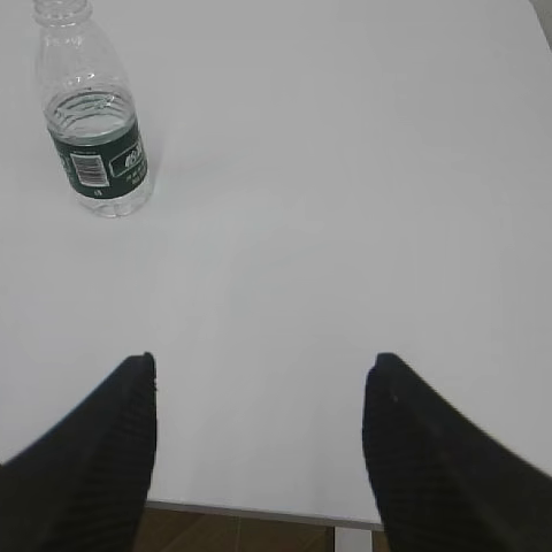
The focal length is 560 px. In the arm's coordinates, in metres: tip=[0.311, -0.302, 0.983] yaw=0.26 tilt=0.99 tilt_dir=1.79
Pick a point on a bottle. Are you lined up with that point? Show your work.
Bottle: at (87, 100)
Where the gripper would land if lowered straight down: (224, 518)
Gap right in the picture ≈ -0.088 m
Gap up in the picture ≈ 0.219 m
Picture right, in the arm's axes = (cos(yaw), sin(yaw)) = (cos(0.26), sin(0.26)) = (0.966, 0.257)
Picture up, in the arm's axes = (-sin(yaw), cos(yaw)) = (-0.257, 0.966)
Move = gap right · picture right + gap up · picture up = -0.088 · (0.966, 0.257) + 0.219 · (-0.257, 0.966) = (-0.141, 0.189) m
Target = tip + move = (0.311, -0.302) + (-0.141, 0.189) = (0.170, -0.113) m
Distance to move = √((-0.141)² + 0.189²) = 0.236 m
Lined up (within 0.02 m)? 0.236 ≥ 0.02, so no
